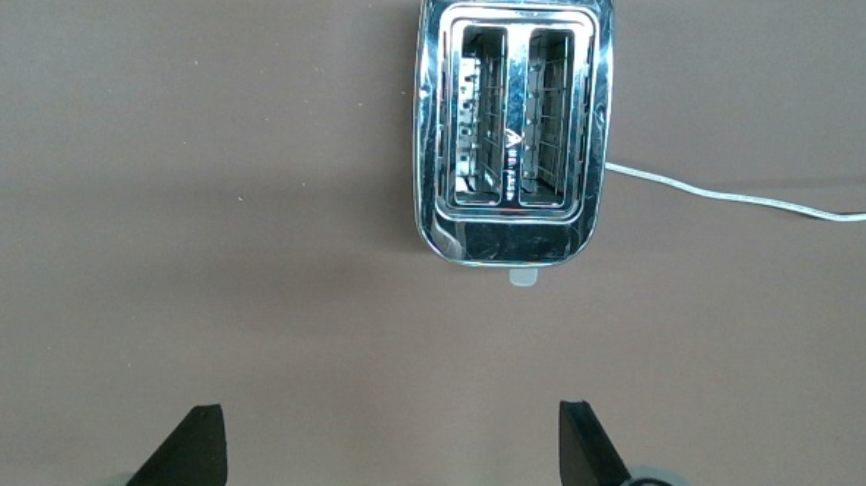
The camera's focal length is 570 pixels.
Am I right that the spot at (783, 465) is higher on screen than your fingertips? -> no
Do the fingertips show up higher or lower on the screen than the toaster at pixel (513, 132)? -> lower
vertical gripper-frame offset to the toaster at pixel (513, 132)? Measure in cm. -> 8.5 up
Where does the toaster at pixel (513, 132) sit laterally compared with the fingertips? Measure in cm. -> 8.0 right
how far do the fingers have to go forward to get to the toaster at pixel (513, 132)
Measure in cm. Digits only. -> 29.8
